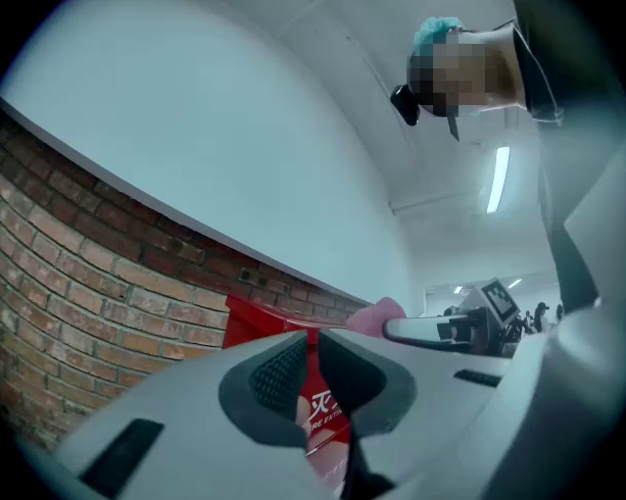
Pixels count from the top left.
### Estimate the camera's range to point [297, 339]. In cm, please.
Maybe 9.5 cm.

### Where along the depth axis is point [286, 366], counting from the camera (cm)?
Its depth is about 7.7 cm.

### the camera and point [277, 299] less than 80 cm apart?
Yes.

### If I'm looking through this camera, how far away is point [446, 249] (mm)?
Maybe 2420 mm.

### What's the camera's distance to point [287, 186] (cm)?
It's about 56.5 cm away.

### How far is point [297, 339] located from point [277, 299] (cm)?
roughly 55.8 cm

